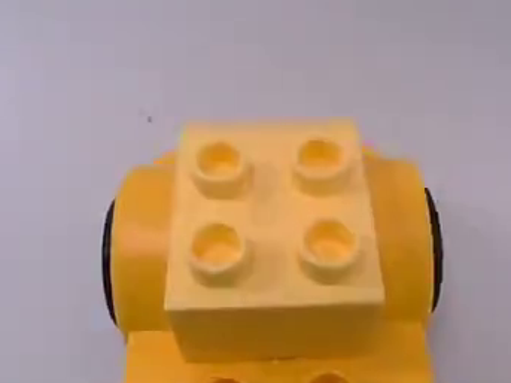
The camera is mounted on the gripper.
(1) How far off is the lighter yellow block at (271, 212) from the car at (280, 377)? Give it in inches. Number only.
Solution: 1.0
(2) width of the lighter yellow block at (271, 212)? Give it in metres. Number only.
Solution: 0.030
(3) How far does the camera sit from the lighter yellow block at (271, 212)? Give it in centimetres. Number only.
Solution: 8.7
